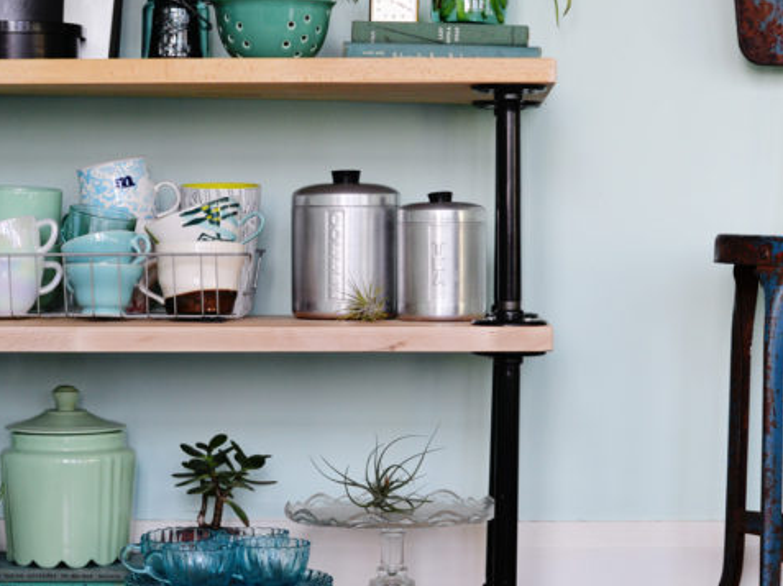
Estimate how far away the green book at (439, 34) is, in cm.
201.6
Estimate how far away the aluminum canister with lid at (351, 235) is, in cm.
200.6
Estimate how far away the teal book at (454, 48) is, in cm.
200.0
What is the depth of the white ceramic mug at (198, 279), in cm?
196.5
